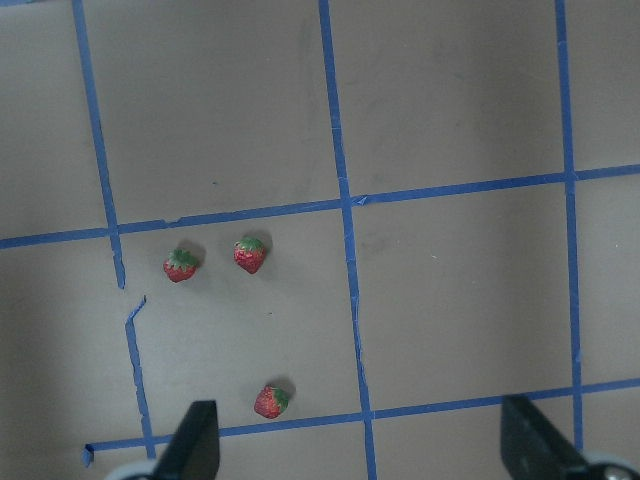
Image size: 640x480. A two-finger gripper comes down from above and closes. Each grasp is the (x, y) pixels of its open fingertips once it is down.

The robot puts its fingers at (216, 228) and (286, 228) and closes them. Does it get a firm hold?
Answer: No

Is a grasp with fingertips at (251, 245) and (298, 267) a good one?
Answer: No

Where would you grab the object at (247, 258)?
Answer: [[229, 237], [270, 271]]

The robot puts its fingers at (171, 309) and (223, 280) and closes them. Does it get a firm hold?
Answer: No

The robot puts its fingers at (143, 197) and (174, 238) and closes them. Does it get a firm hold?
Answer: No

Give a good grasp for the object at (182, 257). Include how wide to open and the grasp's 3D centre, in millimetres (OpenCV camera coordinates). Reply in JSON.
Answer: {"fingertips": [[168, 242], [196, 284]], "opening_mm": 52, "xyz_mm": [-143, 23, 481]}

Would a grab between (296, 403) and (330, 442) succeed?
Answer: No

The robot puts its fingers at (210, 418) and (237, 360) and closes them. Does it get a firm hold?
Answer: No

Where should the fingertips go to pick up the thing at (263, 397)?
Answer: [[247, 393], [297, 401]]

